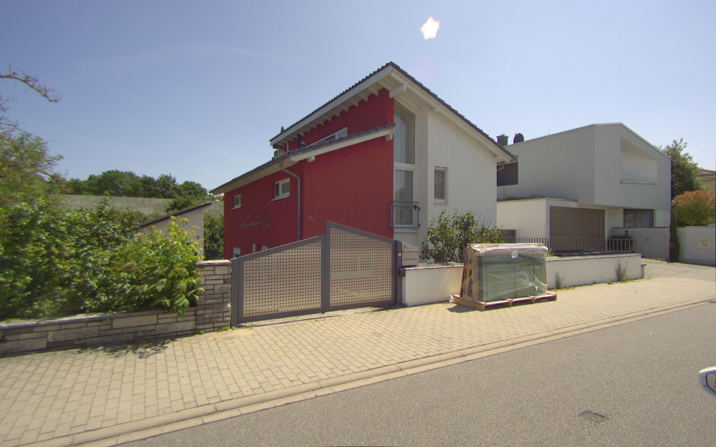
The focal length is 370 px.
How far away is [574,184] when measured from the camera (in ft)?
64.4

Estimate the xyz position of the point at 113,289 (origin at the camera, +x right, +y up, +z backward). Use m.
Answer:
(-3.40, -0.84, -5.05)

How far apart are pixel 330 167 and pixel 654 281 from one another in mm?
10262

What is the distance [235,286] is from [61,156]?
4186mm

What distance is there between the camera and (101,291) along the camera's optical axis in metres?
5.65

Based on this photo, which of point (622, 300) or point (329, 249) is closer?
point (329, 249)

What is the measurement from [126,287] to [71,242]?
1610 millimetres

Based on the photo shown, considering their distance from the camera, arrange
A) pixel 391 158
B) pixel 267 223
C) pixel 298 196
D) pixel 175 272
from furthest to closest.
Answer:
pixel 267 223 > pixel 391 158 > pixel 298 196 > pixel 175 272

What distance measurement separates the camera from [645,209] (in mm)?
23038

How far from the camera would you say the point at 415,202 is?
1315 centimetres

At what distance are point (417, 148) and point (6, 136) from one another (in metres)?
10.6

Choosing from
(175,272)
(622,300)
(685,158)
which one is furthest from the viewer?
(685,158)

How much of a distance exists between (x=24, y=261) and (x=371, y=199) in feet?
28.8

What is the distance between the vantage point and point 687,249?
59.1ft

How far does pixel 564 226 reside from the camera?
19088 millimetres

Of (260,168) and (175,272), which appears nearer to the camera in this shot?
(175,272)

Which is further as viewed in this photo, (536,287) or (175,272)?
(536,287)

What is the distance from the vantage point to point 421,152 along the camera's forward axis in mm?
12831

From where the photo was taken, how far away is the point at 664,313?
6973 millimetres

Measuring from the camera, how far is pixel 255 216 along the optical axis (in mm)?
14819

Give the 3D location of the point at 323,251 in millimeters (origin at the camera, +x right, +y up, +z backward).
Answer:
(-647, -424, -6423)

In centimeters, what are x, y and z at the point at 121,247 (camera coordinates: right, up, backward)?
(-398, -33, -609)

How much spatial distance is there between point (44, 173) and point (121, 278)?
9.72 ft
